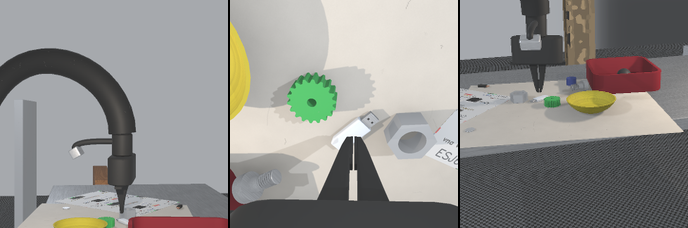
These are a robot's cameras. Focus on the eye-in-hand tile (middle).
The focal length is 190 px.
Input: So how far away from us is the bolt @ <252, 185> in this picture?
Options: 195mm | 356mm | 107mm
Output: 195mm
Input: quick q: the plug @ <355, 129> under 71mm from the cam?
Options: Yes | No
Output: No
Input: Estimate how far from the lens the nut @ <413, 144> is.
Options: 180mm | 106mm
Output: 180mm
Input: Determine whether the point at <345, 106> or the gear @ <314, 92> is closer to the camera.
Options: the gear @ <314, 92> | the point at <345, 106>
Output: the gear @ <314, 92>
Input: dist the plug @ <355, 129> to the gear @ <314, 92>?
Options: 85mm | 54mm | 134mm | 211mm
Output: 54mm
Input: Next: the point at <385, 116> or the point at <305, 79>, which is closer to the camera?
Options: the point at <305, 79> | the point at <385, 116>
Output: the point at <305, 79>
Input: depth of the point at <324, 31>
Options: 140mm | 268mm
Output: 140mm
